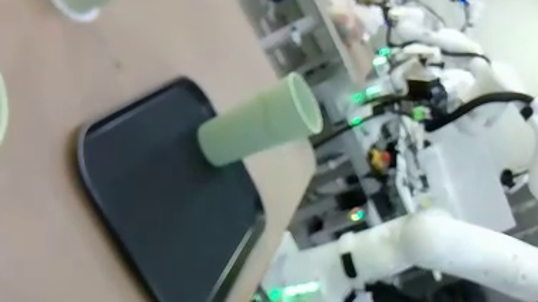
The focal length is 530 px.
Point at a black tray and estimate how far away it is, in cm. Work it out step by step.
Pixel: (183, 218)
Endpoints: (126, 107), (226, 292)
Size in the image = √((226 - 126)² + (292 - 107)²) = 210 px
True size ≈ 25.8 cm
Distance = focal length × true size / size in the image = 530 × 25.8 / 210 = 65.1 cm
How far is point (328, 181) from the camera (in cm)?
285.9
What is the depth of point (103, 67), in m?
0.587
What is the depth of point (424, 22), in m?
2.355
